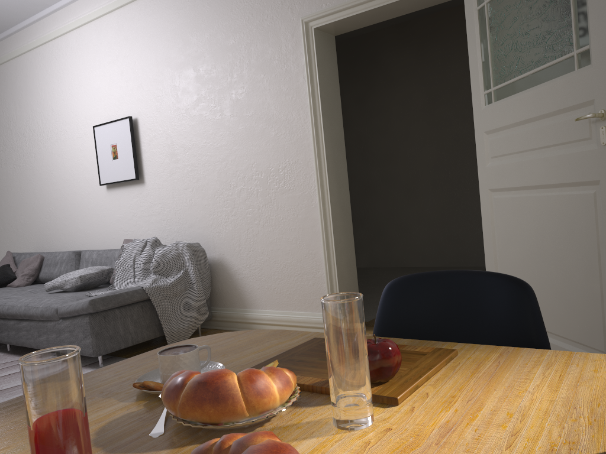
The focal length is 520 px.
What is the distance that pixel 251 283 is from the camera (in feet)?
13.7

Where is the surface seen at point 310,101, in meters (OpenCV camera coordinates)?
(-0.09, -0.88, 3.65)

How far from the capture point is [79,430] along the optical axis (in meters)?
0.44

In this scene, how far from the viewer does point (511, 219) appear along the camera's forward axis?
8.95ft

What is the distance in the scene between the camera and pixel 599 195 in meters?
2.09

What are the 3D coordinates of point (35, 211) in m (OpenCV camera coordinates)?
(-3.26, -0.18, 5.92)

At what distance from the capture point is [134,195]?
16.1ft

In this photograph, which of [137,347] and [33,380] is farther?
[137,347]

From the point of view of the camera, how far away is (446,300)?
1.18m

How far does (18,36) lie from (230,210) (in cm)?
361

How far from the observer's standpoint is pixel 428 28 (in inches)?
261

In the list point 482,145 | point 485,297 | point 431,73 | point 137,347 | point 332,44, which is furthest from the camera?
point 431,73

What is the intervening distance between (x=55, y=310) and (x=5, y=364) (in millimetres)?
692

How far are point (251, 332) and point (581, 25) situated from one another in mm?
1877

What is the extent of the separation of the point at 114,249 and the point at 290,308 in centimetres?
184

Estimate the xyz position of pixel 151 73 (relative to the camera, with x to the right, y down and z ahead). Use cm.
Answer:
(-152, -135, 460)

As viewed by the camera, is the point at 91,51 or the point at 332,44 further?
the point at 91,51

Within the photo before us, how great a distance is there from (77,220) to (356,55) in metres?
4.19

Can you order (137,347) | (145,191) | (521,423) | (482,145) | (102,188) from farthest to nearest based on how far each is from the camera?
(102,188), (145,191), (137,347), (482,145), (521,423)

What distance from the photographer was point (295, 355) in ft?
2.70

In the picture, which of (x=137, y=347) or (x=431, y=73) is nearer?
(x=137, y=347)

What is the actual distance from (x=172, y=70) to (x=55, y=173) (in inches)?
83.3

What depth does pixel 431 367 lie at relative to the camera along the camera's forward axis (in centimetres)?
71
